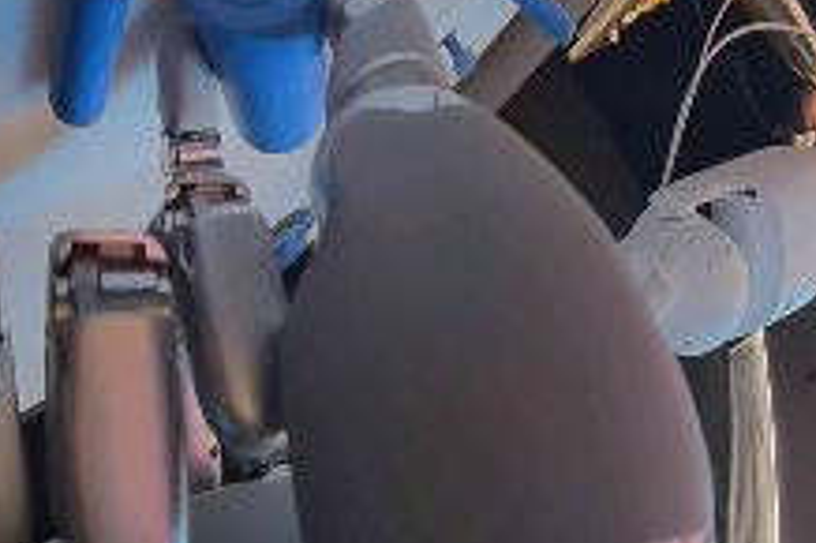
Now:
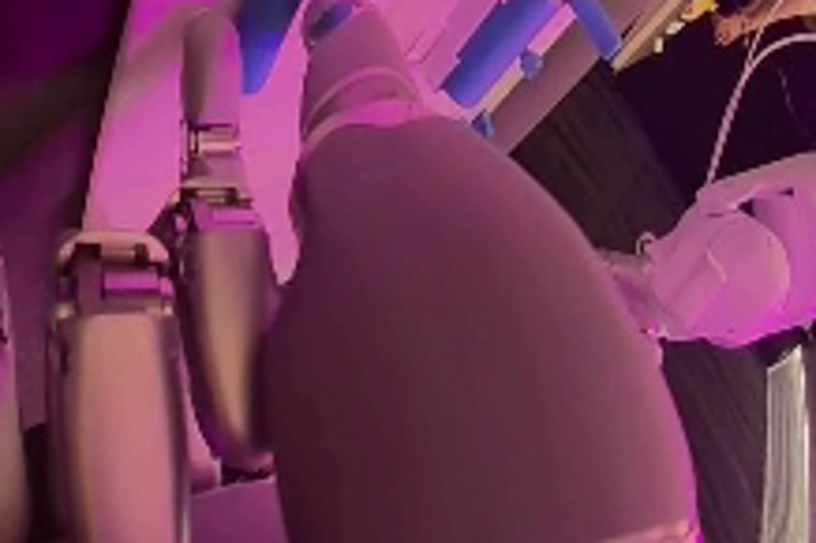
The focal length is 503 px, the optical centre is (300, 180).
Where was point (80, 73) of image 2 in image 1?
out of view
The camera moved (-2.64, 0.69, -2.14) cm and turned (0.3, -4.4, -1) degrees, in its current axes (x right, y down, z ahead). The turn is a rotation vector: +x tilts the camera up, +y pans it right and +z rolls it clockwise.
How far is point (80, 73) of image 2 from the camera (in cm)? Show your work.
In image 1: out of view, so can't triangulate
Depth ≈ 11.7 cm
